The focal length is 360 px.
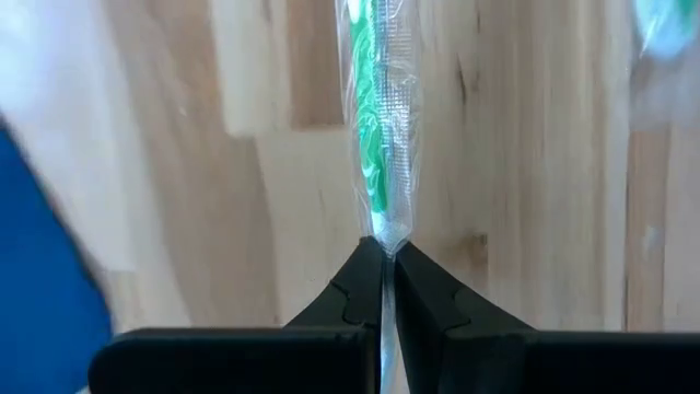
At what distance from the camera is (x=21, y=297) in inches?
5.72

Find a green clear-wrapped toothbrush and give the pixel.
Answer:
(376,130)

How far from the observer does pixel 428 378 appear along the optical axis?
0.213 feet

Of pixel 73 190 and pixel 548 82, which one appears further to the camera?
pixel 73 190

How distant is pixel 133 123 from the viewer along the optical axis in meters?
0.133

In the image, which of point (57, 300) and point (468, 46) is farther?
point (57, 300)

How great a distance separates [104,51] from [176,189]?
5.7 centimetres

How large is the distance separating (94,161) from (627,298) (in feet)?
0.670

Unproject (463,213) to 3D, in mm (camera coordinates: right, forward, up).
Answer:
(39, 126, -5)

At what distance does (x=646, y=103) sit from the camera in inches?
4.50

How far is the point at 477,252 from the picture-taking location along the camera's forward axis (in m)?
0.127

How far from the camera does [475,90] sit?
0.120 m

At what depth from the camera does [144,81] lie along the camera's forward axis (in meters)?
0.131

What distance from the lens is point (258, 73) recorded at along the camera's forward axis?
12.6 cm

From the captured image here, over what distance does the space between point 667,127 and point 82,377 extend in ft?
0.792

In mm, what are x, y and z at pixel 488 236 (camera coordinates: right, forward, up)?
(48, 126, -13)

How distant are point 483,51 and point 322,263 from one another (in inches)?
3.67

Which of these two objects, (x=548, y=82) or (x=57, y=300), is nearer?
(x=548, y=82)
